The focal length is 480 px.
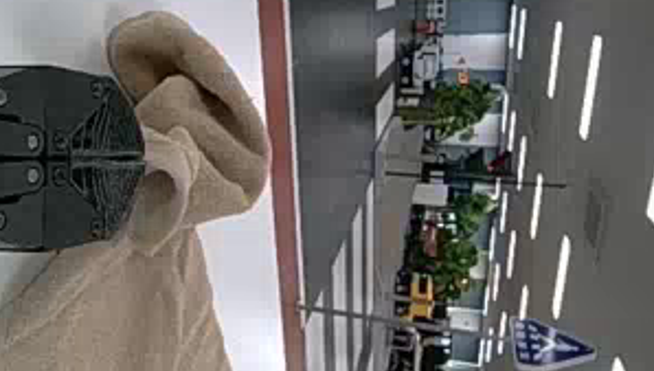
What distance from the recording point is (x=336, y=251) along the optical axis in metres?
4.960

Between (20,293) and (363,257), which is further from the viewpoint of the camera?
(363,257)

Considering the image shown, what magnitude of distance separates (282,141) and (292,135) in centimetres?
20.5

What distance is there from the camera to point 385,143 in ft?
23.969

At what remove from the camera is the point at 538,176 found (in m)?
8.820

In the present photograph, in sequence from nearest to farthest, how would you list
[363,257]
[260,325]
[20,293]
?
1. [20,293]
2. [260,325]
3. [363,257]

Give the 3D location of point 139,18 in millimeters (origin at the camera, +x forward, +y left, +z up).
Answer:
(342, 141, 125)

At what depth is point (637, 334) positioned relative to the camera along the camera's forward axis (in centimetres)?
415.1

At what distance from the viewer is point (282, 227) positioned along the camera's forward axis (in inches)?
129.14

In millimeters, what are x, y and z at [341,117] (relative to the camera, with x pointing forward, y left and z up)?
(4755, -137, 686)

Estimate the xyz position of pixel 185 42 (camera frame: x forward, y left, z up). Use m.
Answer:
(0.339, 0.104, 0.105)

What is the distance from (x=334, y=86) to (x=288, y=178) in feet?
4.687

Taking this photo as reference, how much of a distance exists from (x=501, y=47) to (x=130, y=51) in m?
14.637

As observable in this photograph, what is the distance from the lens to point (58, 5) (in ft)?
1.001

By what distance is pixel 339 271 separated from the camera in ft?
16.762

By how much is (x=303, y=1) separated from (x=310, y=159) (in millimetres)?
1218

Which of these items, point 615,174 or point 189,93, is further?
point 615,174

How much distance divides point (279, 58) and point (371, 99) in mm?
3605

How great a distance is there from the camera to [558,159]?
739.9 centimetres

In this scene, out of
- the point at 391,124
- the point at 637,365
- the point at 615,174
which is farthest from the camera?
the point at 391,124

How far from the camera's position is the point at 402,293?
9788 mm

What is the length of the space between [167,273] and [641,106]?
4.987 m

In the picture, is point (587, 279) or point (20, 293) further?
point (587, 279)
